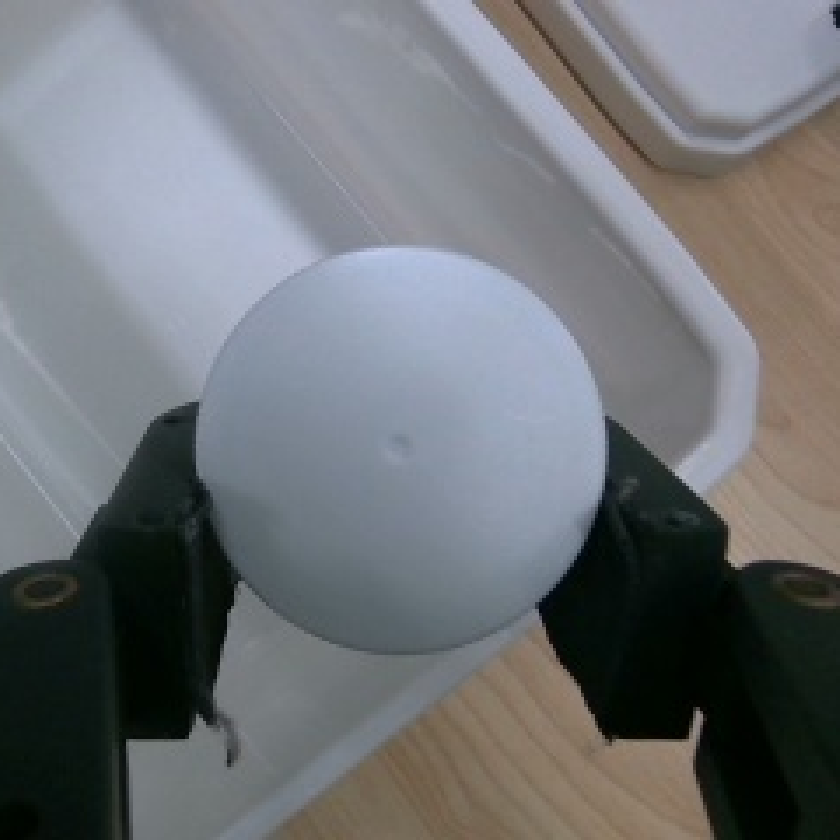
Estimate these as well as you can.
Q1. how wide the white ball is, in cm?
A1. 4.4 centimeters

